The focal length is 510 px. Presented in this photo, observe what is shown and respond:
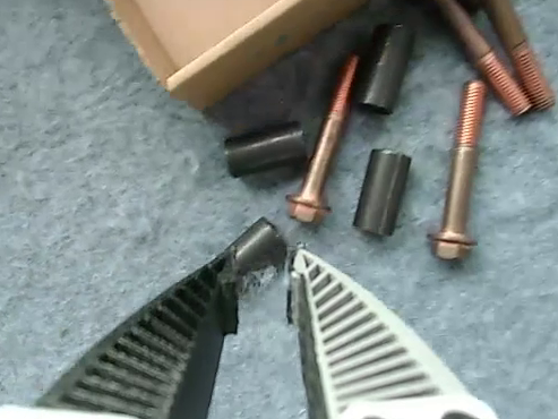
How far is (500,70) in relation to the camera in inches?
8.48

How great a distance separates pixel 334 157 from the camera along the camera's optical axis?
0.752 feet

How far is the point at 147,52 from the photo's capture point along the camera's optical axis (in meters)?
0.19

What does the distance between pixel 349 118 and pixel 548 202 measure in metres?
0.09

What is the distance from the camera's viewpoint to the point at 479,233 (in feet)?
0.74

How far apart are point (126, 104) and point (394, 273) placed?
0.480ft

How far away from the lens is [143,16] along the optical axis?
234mm

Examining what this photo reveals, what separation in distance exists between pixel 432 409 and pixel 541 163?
175 millimetres

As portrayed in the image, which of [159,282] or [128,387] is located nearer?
[128,387]

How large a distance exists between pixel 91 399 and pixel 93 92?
188mm

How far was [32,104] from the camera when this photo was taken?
242 millimetres

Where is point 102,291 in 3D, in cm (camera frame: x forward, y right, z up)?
(24.1, -8.4, -3.9)

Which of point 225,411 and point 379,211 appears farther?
point 225,411

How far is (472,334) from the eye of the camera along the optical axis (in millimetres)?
228

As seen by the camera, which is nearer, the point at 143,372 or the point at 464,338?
the point at 143,372

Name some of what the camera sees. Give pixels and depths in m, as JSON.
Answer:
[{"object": "sleeve", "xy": [266, 148], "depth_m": 0.217}]

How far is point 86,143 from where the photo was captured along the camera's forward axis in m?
0.24

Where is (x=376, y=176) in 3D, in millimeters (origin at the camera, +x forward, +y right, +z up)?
(214, 41, 14)
